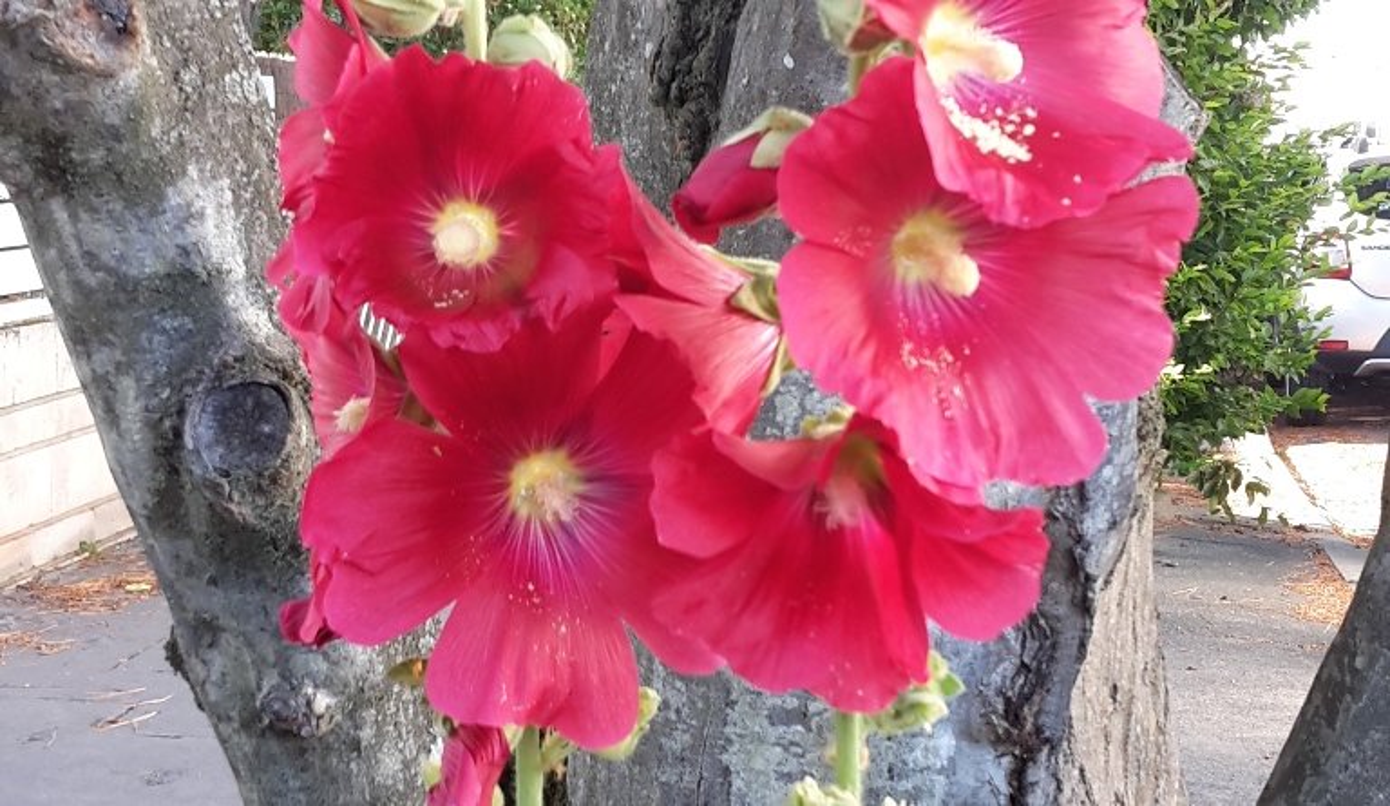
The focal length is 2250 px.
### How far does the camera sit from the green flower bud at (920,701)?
Looks like 563 mm.

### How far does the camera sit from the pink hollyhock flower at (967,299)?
Looks like 531 mm.

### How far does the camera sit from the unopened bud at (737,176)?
Looks like 536 mm.

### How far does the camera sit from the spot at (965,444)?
Looks like 507 mm.

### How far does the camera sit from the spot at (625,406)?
Looks like 540 mm.

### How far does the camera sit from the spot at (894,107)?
Looks like 504 mm.

